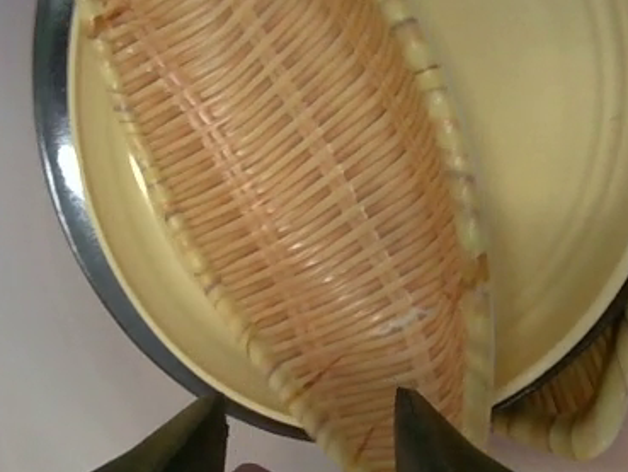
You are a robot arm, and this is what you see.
Query: Is the gripper lined up with the yellow plate at pixel (x=547, y=5) to within 5 cm?
Result: Nope.
